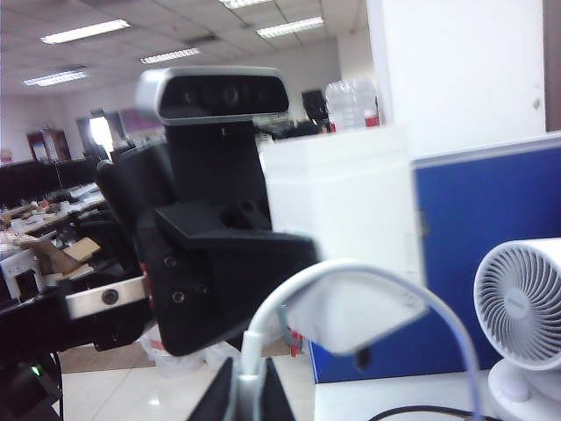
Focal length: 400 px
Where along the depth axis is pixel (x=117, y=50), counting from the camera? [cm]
461 cm.
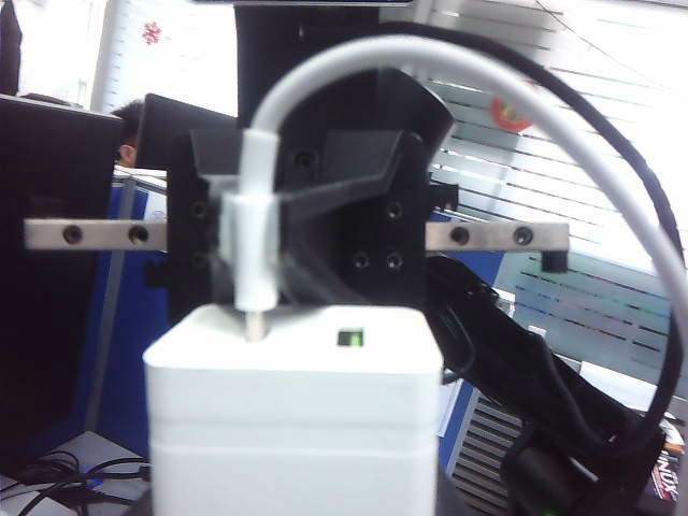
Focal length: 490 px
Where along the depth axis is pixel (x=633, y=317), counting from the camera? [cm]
165 cm.
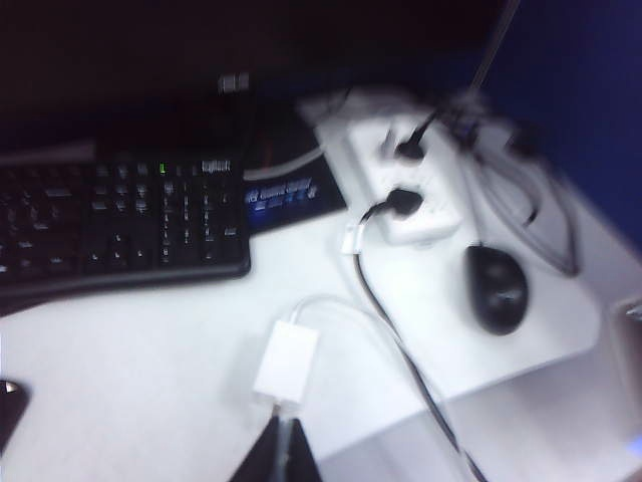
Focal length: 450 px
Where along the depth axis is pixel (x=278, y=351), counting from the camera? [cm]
40 cm.
